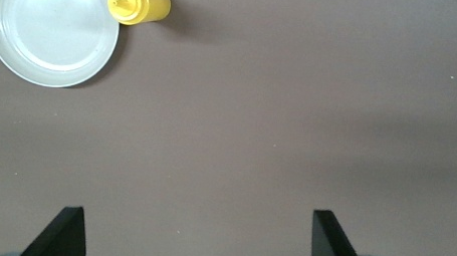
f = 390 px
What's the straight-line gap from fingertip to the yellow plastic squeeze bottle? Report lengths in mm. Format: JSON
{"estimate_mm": 308}
